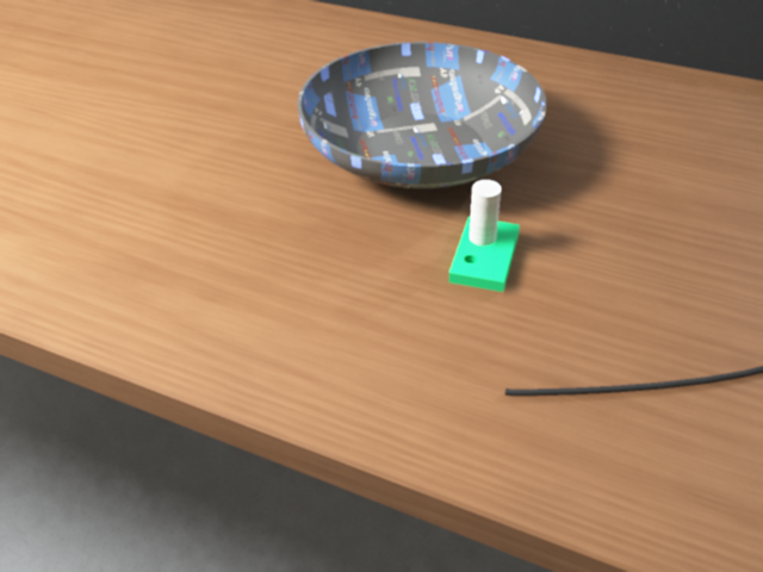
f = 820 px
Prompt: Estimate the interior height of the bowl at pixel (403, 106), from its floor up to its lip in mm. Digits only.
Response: 46

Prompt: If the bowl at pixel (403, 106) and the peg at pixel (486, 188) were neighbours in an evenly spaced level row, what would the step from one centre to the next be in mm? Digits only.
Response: 133

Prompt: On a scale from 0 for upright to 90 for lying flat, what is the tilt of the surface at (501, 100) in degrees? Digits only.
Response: 49

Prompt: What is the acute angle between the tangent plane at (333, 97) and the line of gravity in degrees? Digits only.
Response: 42

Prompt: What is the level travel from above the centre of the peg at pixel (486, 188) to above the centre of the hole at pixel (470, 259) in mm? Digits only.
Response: 26

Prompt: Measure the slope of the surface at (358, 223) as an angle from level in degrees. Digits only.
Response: 0

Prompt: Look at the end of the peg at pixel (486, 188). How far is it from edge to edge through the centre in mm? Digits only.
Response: 19

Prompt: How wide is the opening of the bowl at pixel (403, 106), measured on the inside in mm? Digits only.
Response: 192

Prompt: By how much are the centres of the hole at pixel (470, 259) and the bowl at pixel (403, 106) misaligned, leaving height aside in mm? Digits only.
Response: 154

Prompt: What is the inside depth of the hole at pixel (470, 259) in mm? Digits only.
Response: 6

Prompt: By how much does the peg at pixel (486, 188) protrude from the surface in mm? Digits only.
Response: 43

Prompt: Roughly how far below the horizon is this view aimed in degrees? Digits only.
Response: 42

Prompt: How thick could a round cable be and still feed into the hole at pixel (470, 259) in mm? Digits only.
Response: 10

